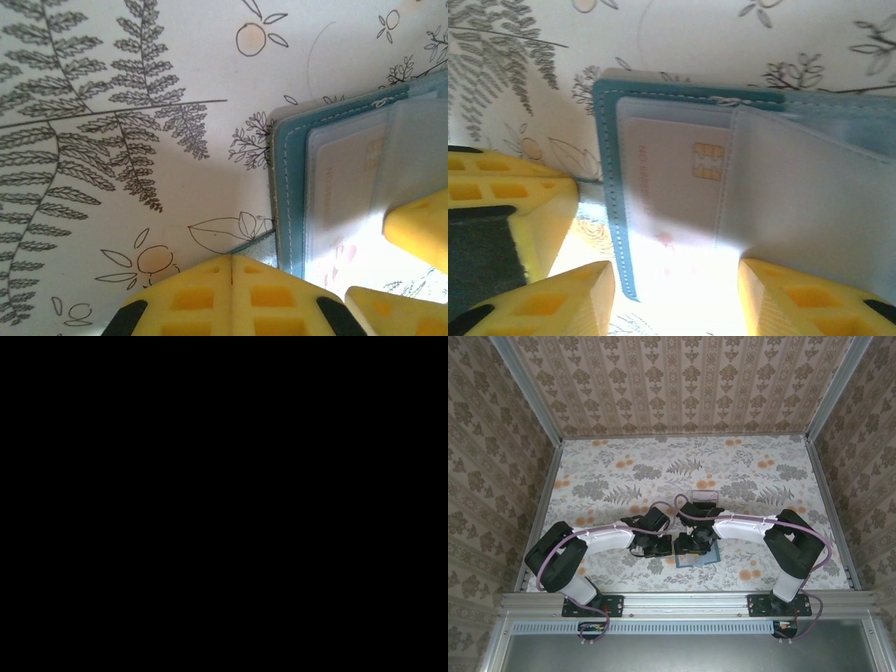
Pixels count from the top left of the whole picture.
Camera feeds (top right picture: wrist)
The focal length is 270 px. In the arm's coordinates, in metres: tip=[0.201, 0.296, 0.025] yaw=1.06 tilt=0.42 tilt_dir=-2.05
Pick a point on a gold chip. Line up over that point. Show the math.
Gold chip: pixel (707, 151)
Going straight down, the gripper lands at: (686, 255)
Error right in the image ≈ 0.007 m
Error up in the image ≈ 0.041 m
Image right, in the arm's axes = (cos(yaw), sin(yaw)) = (cos(1.06), sin(1.06)) = (0.489, 0.872)
Image up, in the arm's axes = (-sin(yaw), cos(yaw)) = (-0.872, 0.489)
Move = error right × image right + error up × image up = 0.007 × (0.489, 0.872) + 0.041 × (-0.872, 0.489) = (-0.032, 0.026) m
Goal = tip + move = (0.201, 0.296) + (-0.032, 0.026) = (0.169, 0.322) m
Length of the move = √((-0.032)² + 0.026²) = 0.041 m
Lined up to begin with (within 0.02 m)? 0.041 ≥ 0.02, so no
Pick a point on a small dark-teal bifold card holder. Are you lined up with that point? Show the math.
Small dark-teal bifold card holder: pixel (607, 175)
Going straight down, the gripper lands at: (686, 255)
Error right in the image ≈ -0.030 m
Error up in the image ≈ 0.027 m
Image right, in the arm's axes = (cos(yaw), sin(yaw)) = (cos(1.06), sin(1.06)) = (0.489, 0.872)
Image up, in the arm's axes = (-sin(yaw), cos(yaw)) = (-0.872, 0.489)
Move = error right × image right + error up × image up = -0.030 × (0.489, 0.872) + 0.027 × (-0.872, 0.489) = (-0.038, -0.013) m
Goal = tip + move = (0.201, 0.296) + (-0.038, -0.013) = (0.163, 0.283) m
Length of the move = √((-0.038)² + (-0.013)²) = 0.040 m
Lined up (within 0.02 m)? 0.040 ≥ 0.02, so no
